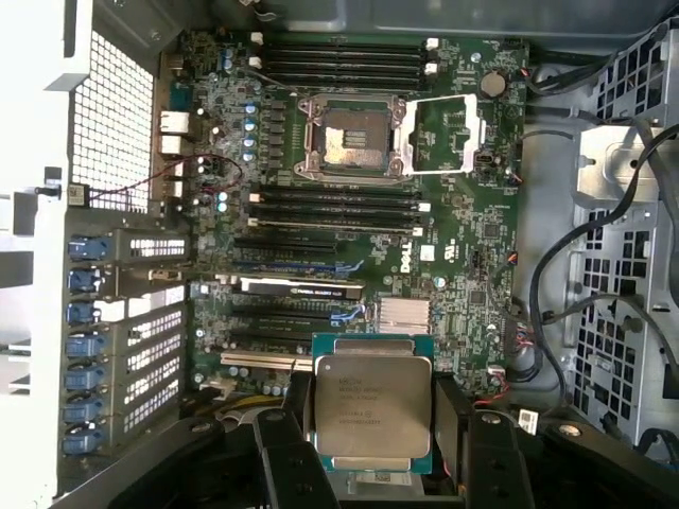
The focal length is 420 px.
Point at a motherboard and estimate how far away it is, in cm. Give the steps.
Position in the image: (359, 211)
Endpoints: (181, 211), (516, 220)
Size in the image = √((516 - 181)² + (220 - 211)²) = 335 px
Real size ≈ 29.4 cm
Distance from the camera = focal length · real size / size in the image = 420 · 29.4 / 335 = 36.9 cm
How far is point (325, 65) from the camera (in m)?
0.364
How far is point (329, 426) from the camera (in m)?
0.157
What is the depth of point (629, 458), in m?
0.093
